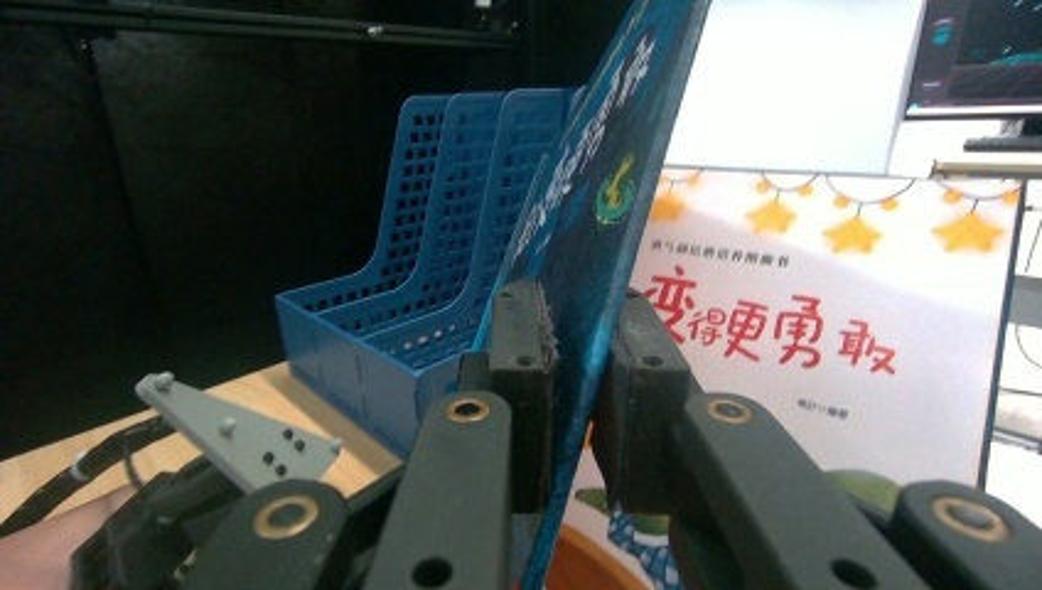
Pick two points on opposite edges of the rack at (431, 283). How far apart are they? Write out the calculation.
True size ~ 32.9 cm
Opposite edges: (327, 400), (512, 92)
Size in pixels = sqrt((512 - 327)**2 + (400 - 92)**2) = 359 px
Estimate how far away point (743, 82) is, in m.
1.58
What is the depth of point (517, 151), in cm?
50.3
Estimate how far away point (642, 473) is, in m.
0.08
